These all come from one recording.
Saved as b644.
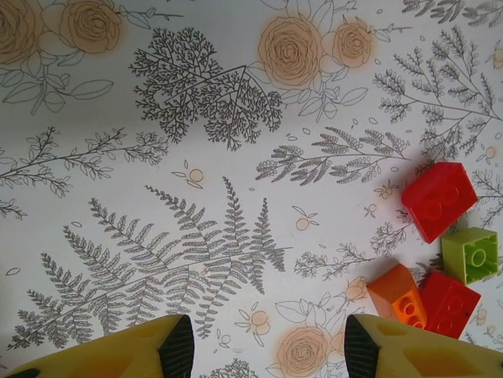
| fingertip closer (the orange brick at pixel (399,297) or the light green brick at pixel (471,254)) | orange brick |
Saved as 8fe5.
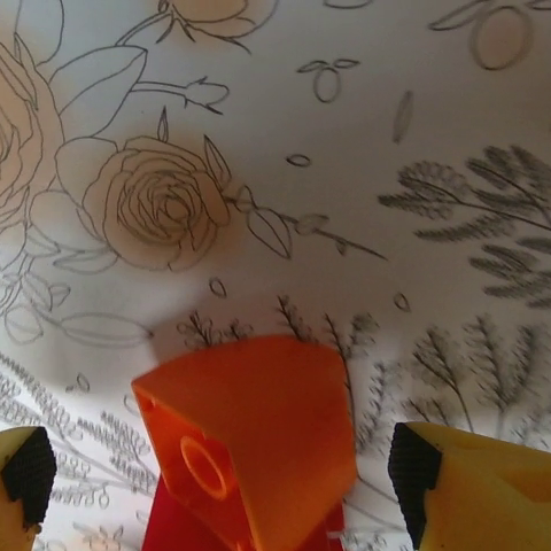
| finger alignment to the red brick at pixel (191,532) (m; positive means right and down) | -0.007, 0.017 |
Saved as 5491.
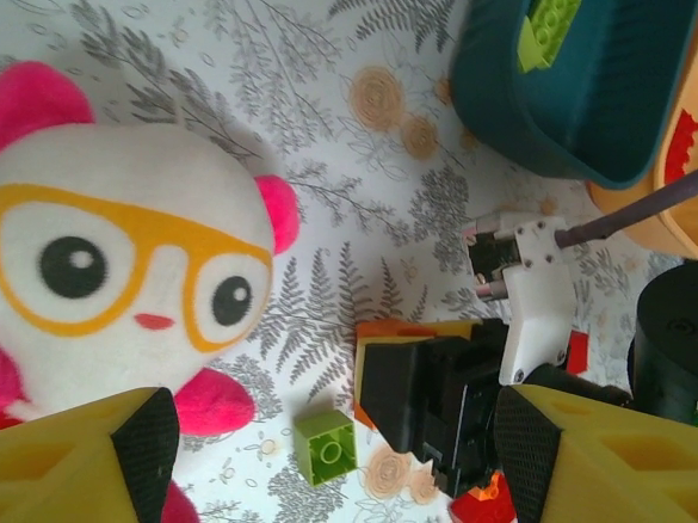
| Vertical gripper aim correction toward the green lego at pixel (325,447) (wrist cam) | down |
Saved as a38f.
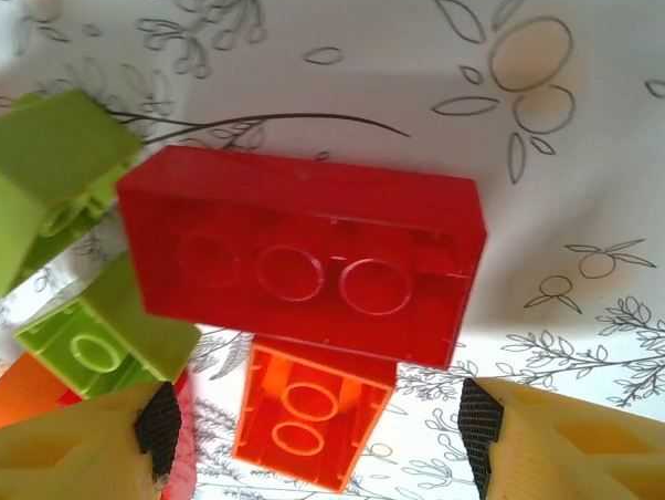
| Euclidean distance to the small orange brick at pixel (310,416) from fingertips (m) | 0.011 |
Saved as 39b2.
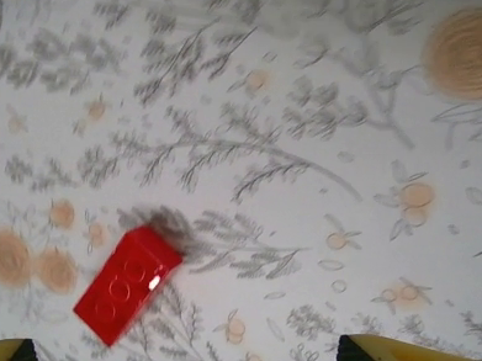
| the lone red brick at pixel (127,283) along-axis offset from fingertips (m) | 0.143 |
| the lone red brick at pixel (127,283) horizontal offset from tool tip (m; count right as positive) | -0.030 |
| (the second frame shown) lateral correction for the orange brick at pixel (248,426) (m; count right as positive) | 0.004 |
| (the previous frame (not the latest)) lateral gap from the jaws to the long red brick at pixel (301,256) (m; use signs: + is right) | -0.004 |
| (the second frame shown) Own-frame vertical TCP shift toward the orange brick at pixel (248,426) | up |
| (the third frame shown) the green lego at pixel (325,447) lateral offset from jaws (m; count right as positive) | -0.004 |
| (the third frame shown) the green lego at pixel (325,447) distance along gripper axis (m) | 0.121 |
